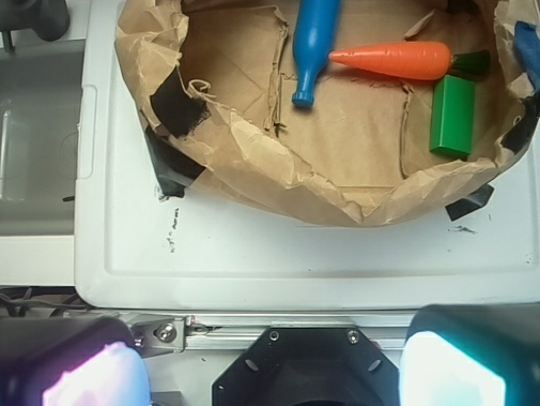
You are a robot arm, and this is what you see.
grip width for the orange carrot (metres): 0.024
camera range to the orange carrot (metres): 0.265
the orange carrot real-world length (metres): 0.093
